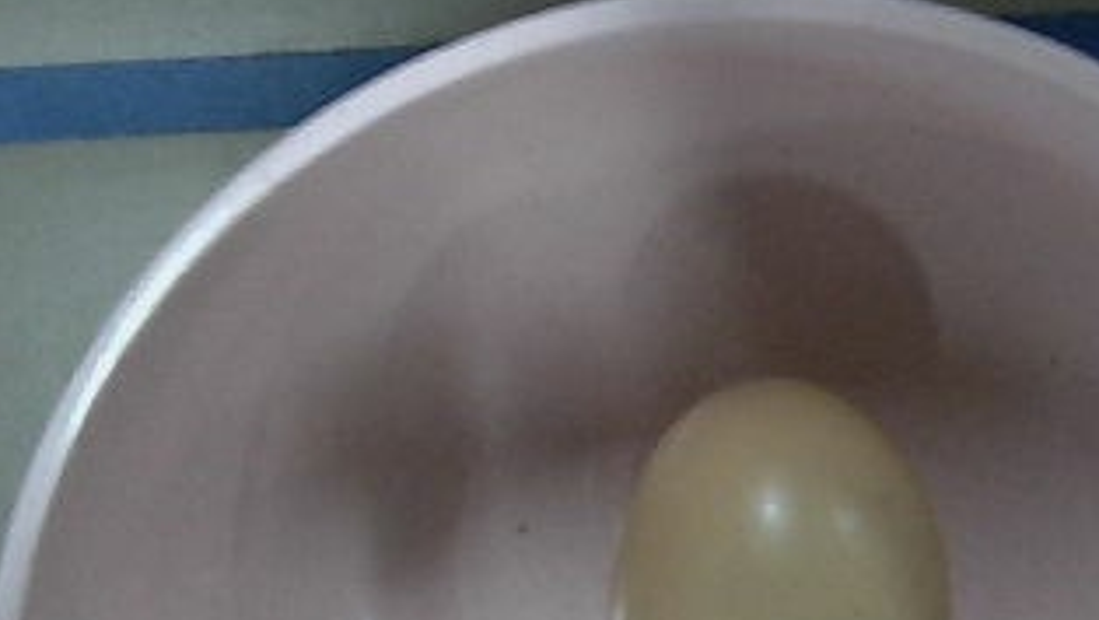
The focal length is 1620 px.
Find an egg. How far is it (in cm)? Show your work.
Pixel: (782, 576)
Endpoints: (614, 612), (946, 612)
Size in the image = 946 − 614 = 332 px
Actual size ≈ 4.0 cm
Distance = focal length × actual size ÷ size in the image = 1620 × 4.0 ÷ 332 = 19.5 cm
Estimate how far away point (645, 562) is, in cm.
19.6
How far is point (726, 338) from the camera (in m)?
0.214
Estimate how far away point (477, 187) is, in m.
0.193
